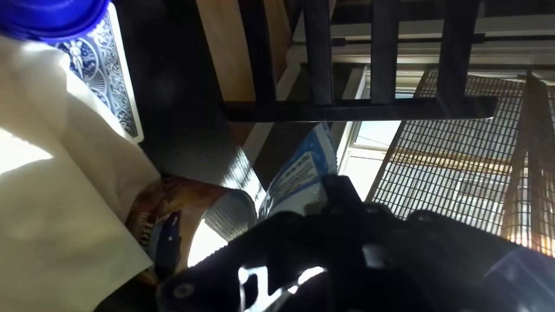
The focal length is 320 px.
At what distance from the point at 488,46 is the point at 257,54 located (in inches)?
57.00

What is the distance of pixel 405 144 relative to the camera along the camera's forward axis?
1515mm

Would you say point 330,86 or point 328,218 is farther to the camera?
point 330,86

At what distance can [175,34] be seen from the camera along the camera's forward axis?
24.3cm

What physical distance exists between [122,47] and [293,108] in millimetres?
534

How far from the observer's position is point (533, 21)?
1536 mm

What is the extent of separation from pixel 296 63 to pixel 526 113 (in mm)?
1226

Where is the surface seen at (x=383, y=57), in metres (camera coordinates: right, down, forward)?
(0.202, -0.197, 0.623)

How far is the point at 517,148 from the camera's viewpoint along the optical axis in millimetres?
1353

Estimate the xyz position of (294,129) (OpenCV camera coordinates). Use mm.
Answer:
(79, -154, 1747)

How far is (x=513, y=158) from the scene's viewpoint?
1.352 meters

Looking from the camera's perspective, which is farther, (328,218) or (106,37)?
(106,37)

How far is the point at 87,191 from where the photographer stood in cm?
17.1

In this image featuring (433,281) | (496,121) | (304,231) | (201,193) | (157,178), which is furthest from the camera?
(496,121)

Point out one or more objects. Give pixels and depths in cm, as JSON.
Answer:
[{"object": "blue packet", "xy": [299, 175], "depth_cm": 17.4}, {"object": "can", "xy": [186, 225], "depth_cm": 20.0}]

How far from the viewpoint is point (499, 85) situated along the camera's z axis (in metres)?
1.567

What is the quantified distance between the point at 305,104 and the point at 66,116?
0.576 m

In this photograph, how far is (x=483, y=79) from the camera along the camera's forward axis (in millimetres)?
1616
